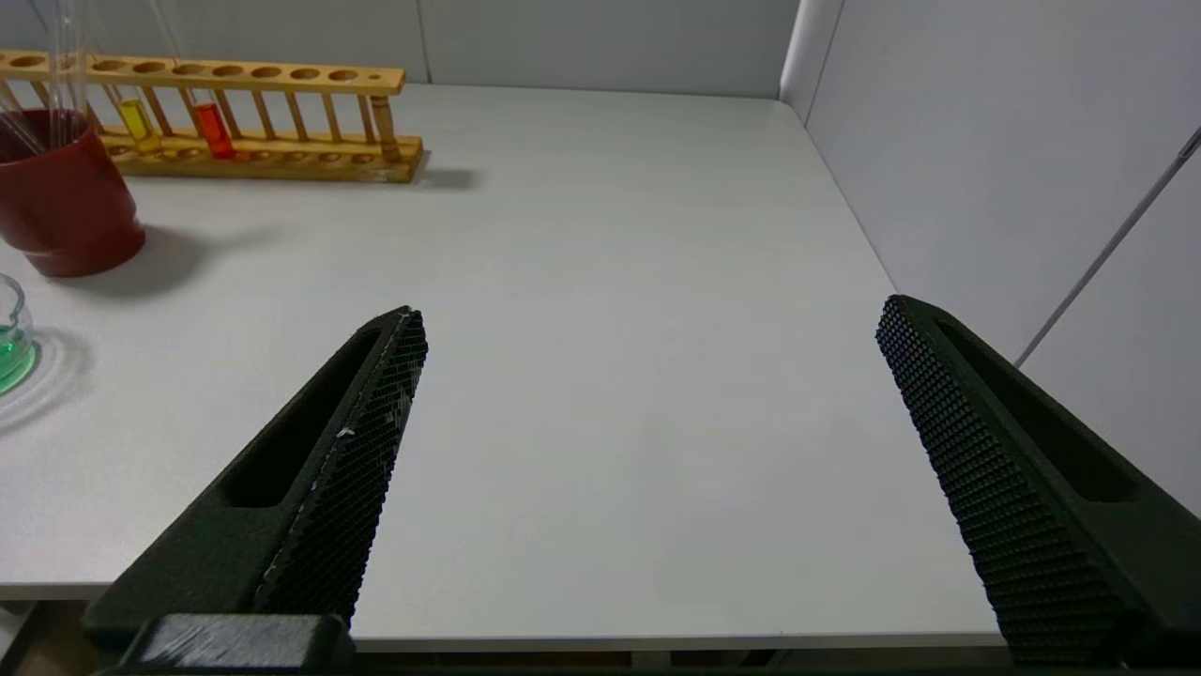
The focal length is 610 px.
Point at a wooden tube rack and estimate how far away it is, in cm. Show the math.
Location: (372, 156)
Opposite edges: (252, 177), (256, 62)
Size in the image = √((256 − 252)² + (177 − 62)²) = 115 px
True size ≈ 9.3 cm
Depth = focal length × true size / size in the image = 610 × 9.3 / 115 = 49.3 cm
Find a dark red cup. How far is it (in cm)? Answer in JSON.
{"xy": [68, 222], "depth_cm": 39.4}
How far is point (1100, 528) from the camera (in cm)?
7.2
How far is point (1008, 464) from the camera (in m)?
0.084
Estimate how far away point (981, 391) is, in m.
0.094
